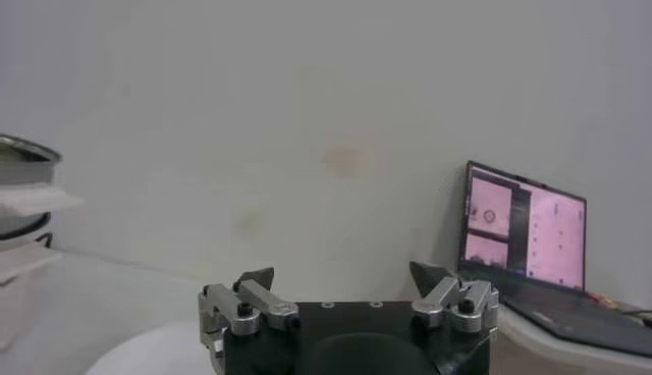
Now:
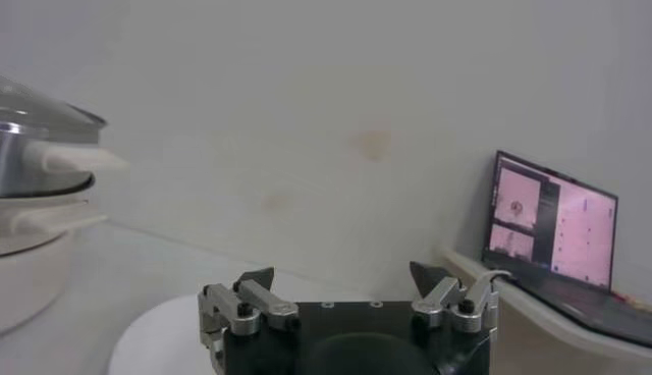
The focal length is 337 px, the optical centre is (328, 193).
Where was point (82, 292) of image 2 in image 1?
[37, 336]
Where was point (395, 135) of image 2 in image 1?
[366, 150]
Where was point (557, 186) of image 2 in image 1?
[528, 193]
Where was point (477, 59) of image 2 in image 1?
[442, 72]
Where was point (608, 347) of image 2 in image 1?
[578, 356]
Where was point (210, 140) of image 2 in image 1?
[178, 164]
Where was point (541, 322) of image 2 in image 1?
[513, 334]
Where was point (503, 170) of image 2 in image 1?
[474, 180]
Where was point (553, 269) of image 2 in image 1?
[528, 274]
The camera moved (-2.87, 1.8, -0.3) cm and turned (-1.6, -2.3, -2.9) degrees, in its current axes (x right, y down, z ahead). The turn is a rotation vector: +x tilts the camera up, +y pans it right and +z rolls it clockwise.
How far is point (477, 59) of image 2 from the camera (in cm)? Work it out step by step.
In image 1: (442, 72)
Lens distortion: small
With the camera's turn undone = (442, 72) rotated by (1.6, 2.3, 2.9) degrees = (465, 66)
Disparity in x = 465 − 477 = -12 px
Pixels from centre = 465 − 328 = 137 px
Depth = (focal length × move right − pixels from centre × move ahead) ÷ disparity = (337 × (-2.87) − 137 × (-0.3)) ÷ (-12) = (-967.19 − (-41.1)) ÷ (-12) = -926.09 ÷ (-12) = 77.2 cm
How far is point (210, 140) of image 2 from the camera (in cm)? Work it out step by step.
In image 1: (178, 164)
Lens distortion: small
With the camera's turn undone = (178, 164) rotated by (1.6, 2.3, 2.9) degrees = (195, 148)
Disparity in x = 195 − 210 = -15 px
Pixels from centre = 195 − 328 = -133 px
Depth = (focal length × move right − pixels from centre × move ahead) ÷ disparity = (337 × (-2.87) − (-133) × (-0.3)) ÷ (-15) = (-967.19 − 39.9) ÷ (-15) = -1007.09 ÷ (-15) = 67.1 cm
